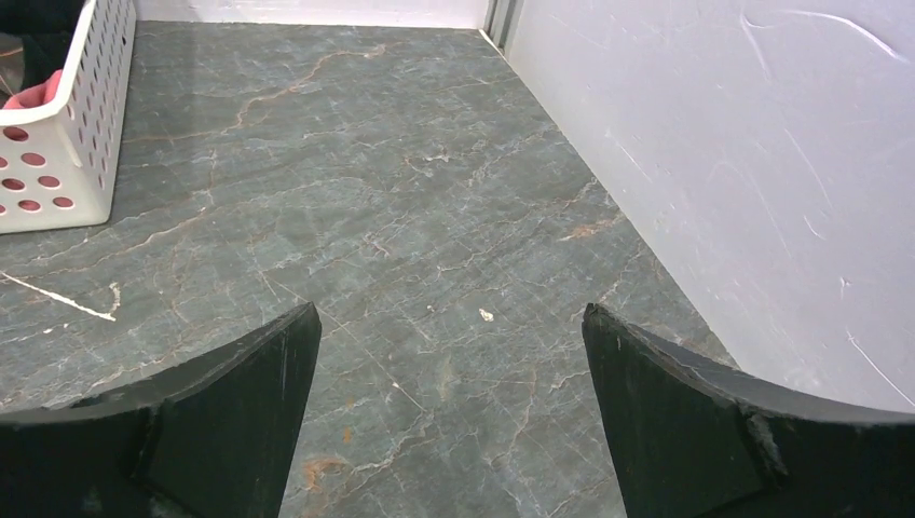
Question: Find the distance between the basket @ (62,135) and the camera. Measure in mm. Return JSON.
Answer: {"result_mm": 221}

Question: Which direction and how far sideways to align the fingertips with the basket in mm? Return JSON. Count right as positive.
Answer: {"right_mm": -186}

